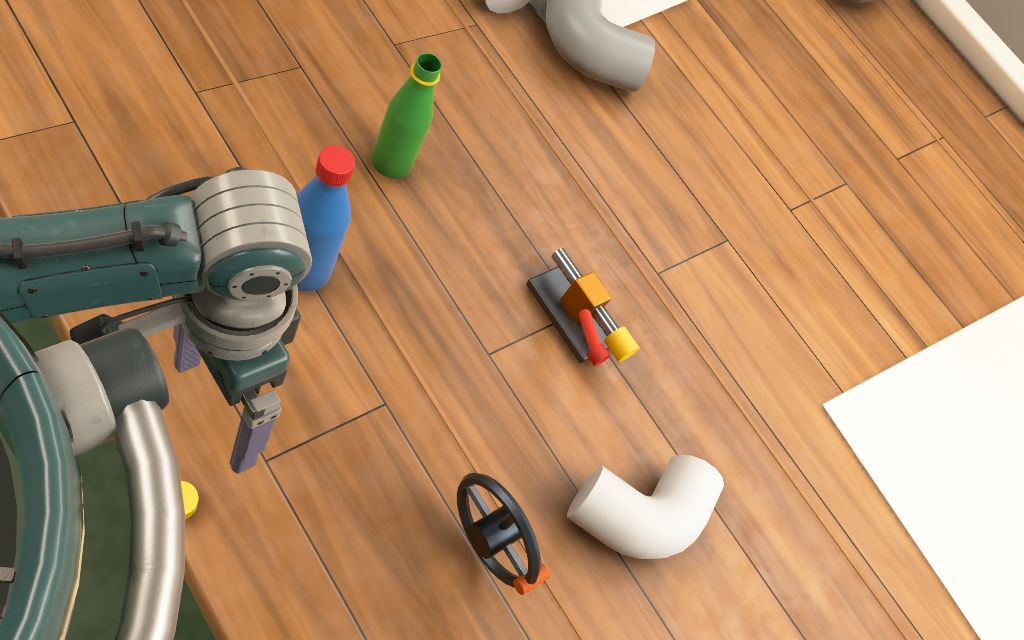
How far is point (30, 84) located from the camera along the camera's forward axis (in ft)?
3.403

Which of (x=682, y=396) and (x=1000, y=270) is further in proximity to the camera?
(x=1000, y=270)

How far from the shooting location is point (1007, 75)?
1.675 metres

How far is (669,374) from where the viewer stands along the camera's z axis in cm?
114.8

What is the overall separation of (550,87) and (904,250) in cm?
58.8

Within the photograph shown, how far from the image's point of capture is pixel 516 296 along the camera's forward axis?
112.5 centimetres

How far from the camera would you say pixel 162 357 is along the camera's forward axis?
0.940m

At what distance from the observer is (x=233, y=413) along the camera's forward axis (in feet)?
3.075

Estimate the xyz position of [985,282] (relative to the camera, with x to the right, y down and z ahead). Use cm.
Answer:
(72.8, -5.8, 144.1)

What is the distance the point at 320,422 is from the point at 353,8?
1.977 ft

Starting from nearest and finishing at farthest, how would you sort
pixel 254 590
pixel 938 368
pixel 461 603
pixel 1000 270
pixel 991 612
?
pixel 254 590
pixel 461 603
pixel 991 612
pixel 938 368
pixel 1000 270

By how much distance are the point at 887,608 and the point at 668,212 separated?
1.850 ft

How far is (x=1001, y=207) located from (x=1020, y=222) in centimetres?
3.9

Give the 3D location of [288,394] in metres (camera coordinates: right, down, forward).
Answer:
(-0.230, 0.077, 0.967)

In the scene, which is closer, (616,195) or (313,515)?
(313,515)

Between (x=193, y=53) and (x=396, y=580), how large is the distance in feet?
2.212

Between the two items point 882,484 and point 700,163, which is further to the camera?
point 700,163

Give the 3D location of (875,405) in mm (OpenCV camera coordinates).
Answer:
(478, 113, 1235)

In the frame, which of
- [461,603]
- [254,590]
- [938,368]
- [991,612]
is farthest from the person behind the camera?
[938,368]

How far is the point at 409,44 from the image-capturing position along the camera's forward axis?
1.265m

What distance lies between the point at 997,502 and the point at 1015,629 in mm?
165

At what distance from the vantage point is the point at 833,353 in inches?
49.58

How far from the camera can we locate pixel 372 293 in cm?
105.9
